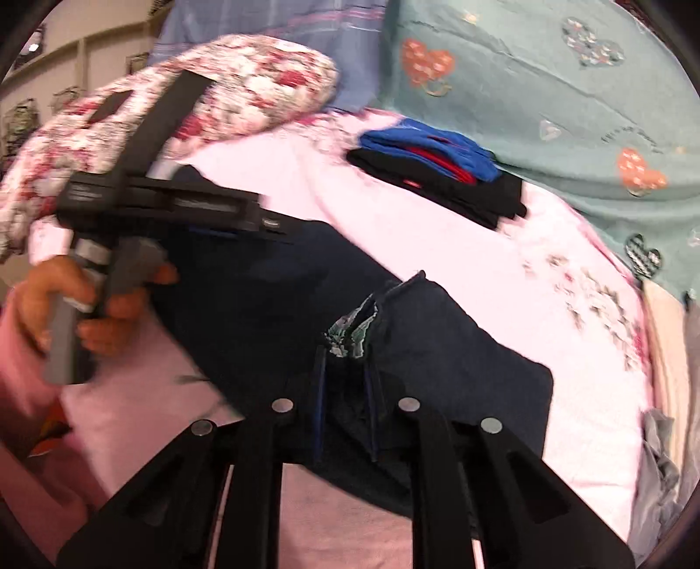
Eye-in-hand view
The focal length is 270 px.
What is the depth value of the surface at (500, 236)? 36.3 centimeters or so.
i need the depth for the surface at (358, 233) Maybe 30.8 centimeters.
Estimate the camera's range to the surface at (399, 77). It's 55.0 centimeters away.
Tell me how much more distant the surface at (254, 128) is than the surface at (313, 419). The surface at (254, 128) is farther by 38.9 centimeters.
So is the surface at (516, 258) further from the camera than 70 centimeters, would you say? No.
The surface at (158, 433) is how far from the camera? Its depth is about 11.3 centimeters.
